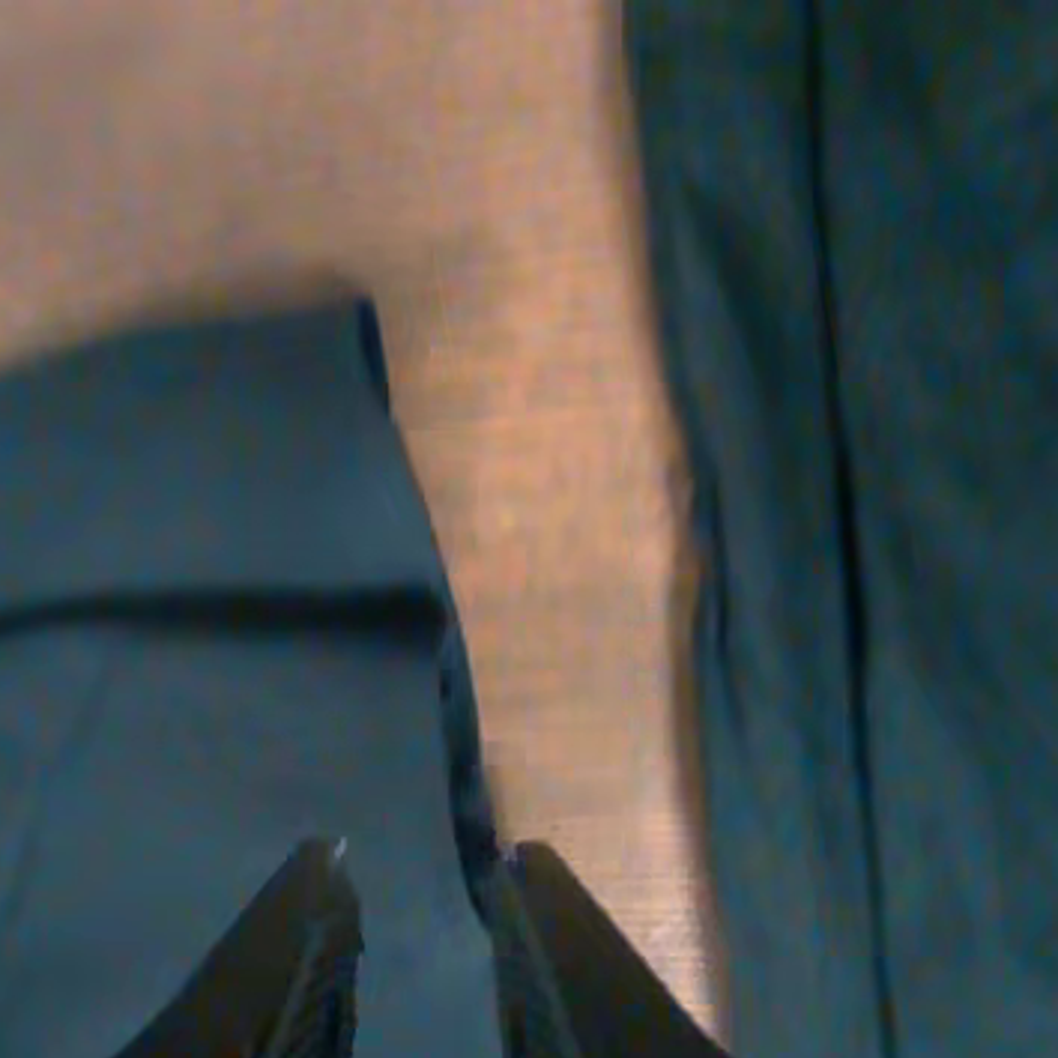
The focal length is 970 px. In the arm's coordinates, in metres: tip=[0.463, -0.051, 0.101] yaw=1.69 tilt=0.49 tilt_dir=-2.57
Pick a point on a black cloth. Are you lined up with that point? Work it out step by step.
Black cloth: pixel (1017, 210)
Spot straight below the gripper: (545, 708)
Error right in the picture ≈ 0.085 m
Error up in the picture ≈ 0.094 m
Picture right, in the arm's axes = (cos(yaw), sin(yaw)) = (cos(1.69), sin(1.69)) = (-0.119, 0.993)
Picture up, in the arm's axes = (-sin(yaw), cos(yaw)) = (-0.993, -0.119)
Move = error right * picture right + error up * picture up = 0.085 * (-0.119, 0.993) + 0.094 * (-0.993, -0.119) = (-0.103, 0.073) m
Goal = tip + move = (0.463, -0.051) + (-0.103, 0.073) = (0.360, 0.022) m
Distance to move = sqrt((-0.103)^2 + 0.073^2) = 0.126 m
Lined up (within 0.02 m)? 0.126 >= 0.02, so no
